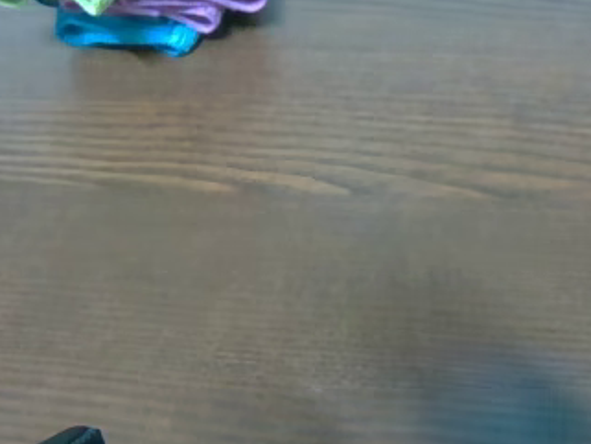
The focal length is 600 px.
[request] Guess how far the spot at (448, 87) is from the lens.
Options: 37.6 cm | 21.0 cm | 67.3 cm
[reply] 37.6 cm
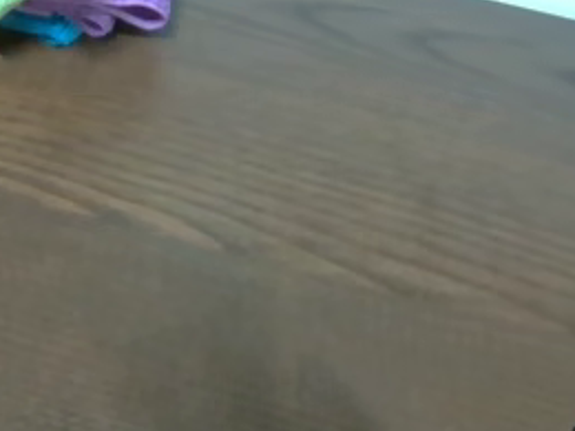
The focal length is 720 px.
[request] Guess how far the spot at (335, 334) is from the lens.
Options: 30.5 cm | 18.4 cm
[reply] 30.5 cm
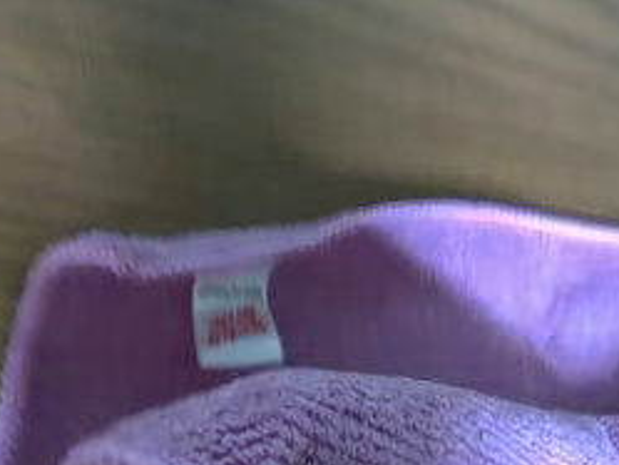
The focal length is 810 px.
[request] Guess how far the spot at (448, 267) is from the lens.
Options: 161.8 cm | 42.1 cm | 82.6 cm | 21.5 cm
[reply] 21.5 cm
